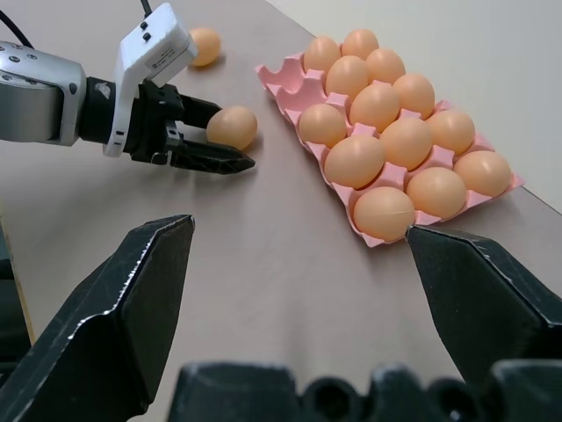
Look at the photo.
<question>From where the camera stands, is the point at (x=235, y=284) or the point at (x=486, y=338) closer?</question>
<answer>The point at (x=486, y=338)</answer>
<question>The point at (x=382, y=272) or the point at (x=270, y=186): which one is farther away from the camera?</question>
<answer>The point at (x=270, y=186)</answer>
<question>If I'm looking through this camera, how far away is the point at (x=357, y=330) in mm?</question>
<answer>About 228 millimetres</answer>
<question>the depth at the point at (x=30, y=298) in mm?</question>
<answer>About 250 millimetres</answer>
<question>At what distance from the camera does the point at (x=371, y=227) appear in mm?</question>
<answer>About 239 millimetres</answer>
